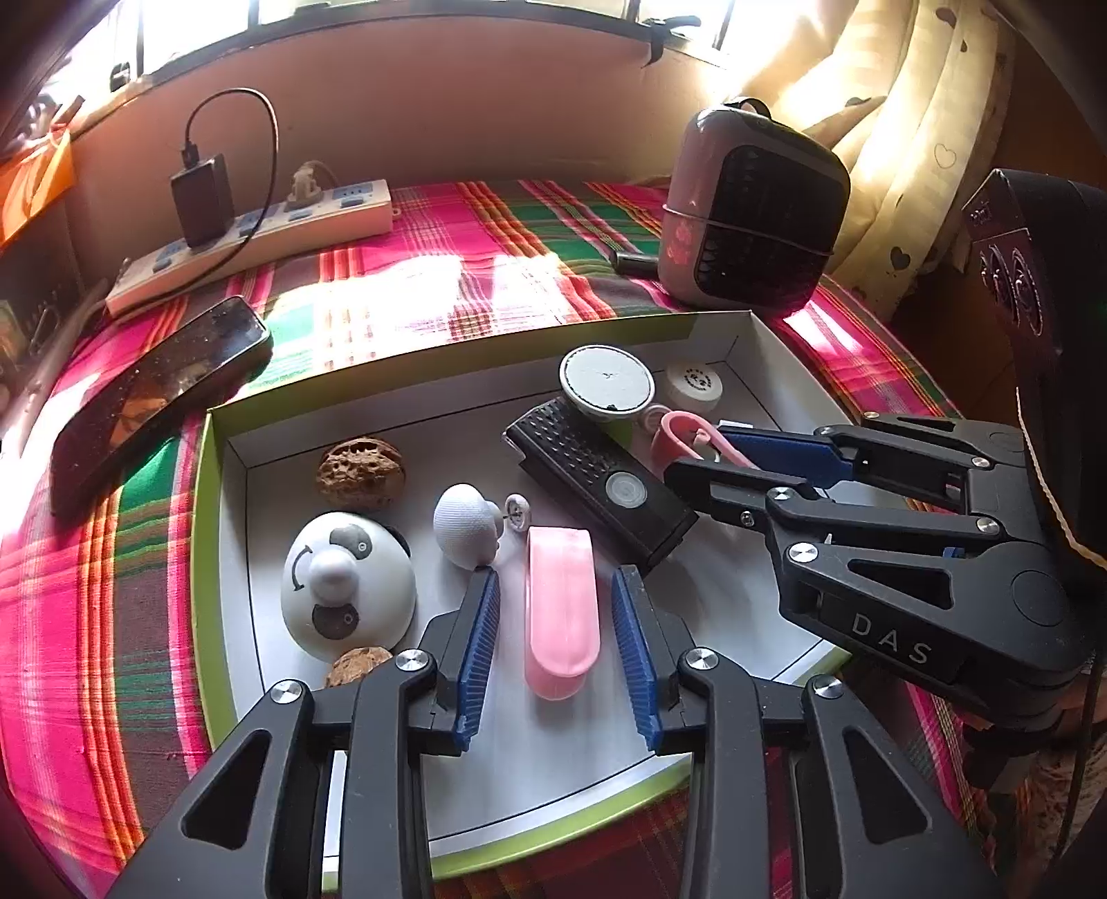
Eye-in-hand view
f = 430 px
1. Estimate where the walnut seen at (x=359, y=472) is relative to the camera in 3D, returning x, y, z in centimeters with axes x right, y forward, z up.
[-5.8, 11.8, -0.1]
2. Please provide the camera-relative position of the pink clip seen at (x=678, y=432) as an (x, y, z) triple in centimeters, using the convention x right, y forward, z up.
[4.7, 15.5, 1.4]
